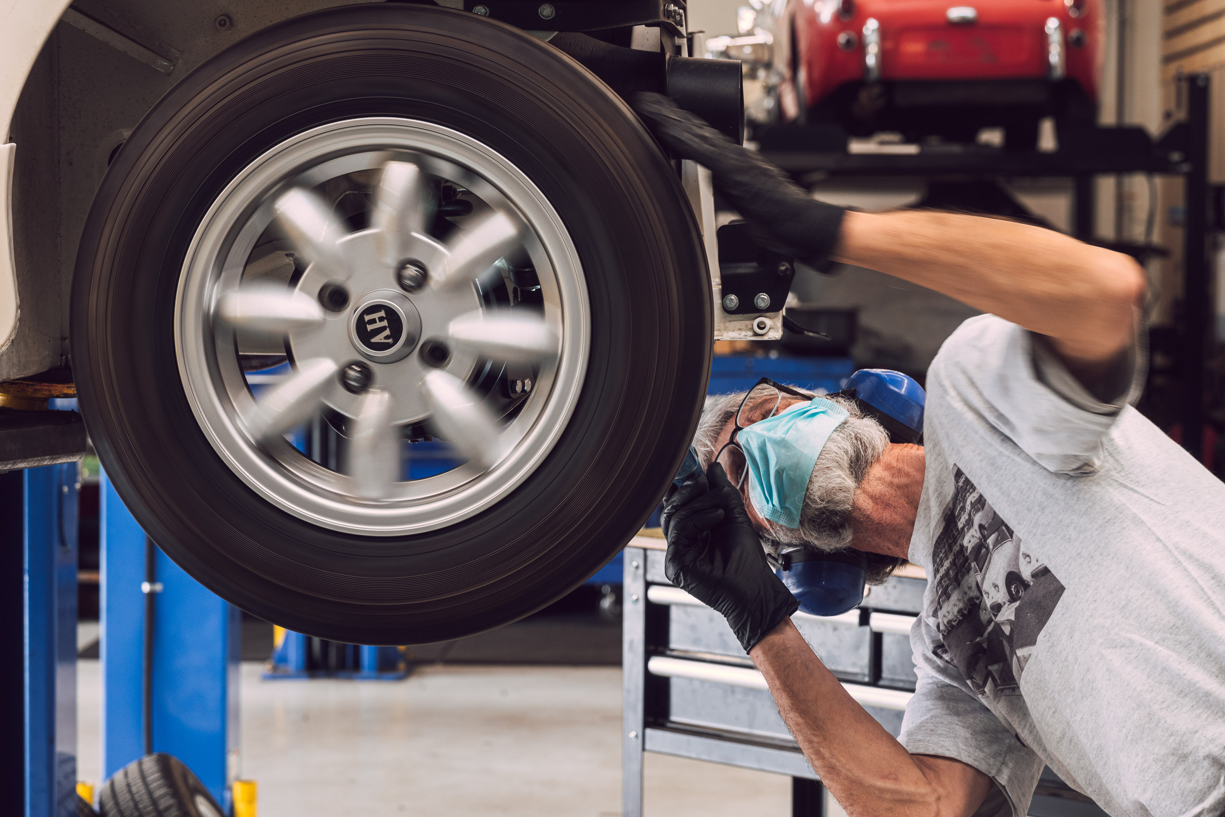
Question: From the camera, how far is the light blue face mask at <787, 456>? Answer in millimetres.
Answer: 1360 millimetres.

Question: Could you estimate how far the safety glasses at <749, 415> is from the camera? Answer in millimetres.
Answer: 1427 millimetres, roughly.

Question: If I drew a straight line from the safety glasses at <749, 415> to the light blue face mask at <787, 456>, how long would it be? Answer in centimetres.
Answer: Somewhere around 8.2 centimetres.

